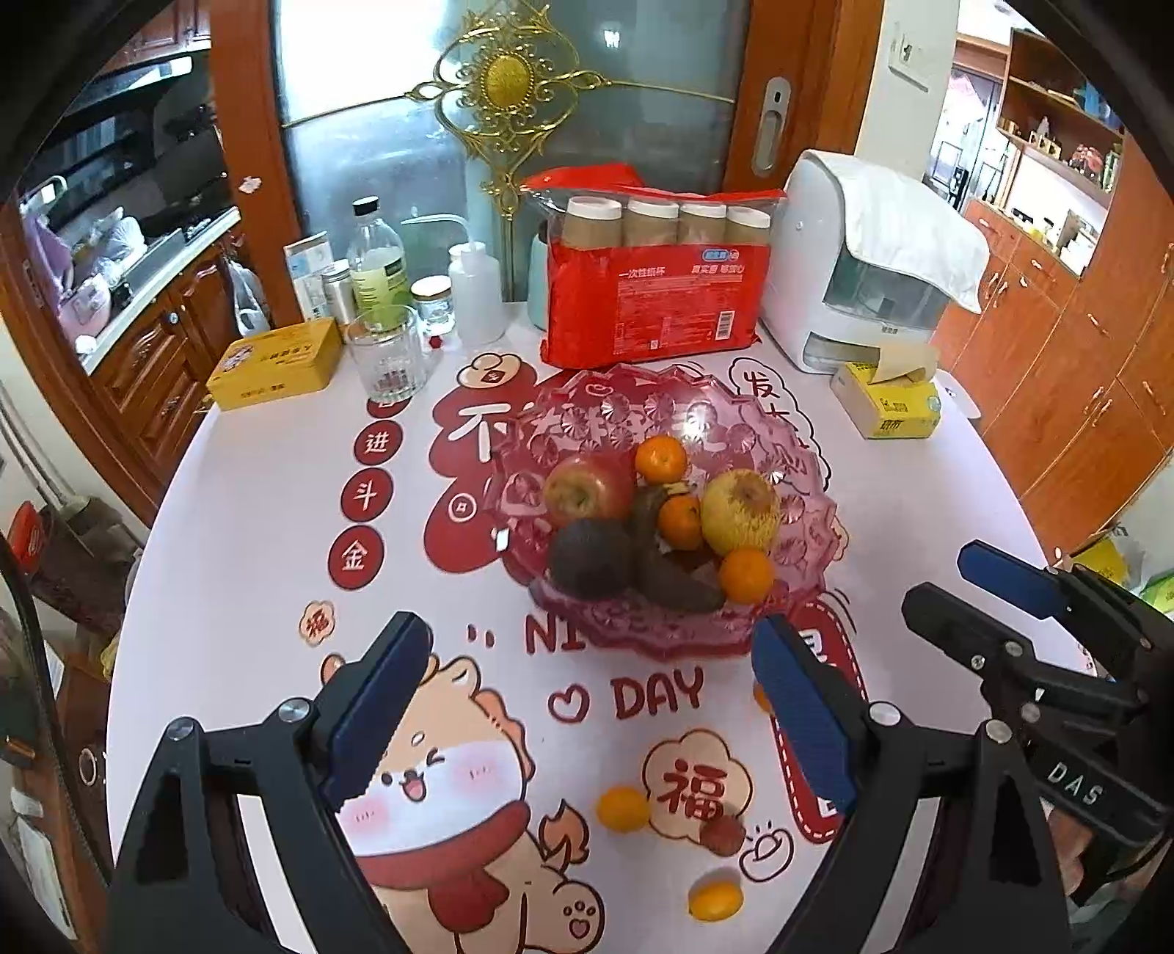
The z-distance from the camera to the red multipack is 42.5 cm.
The z-distance from the camera to the white appliance is 35.5 cm.
The z-distance from the camera to the avocado at 588,558 is 26.9 cm.
The z-distance from the camera to the rough yellow fruit at 739,505 is 31.2 cm.
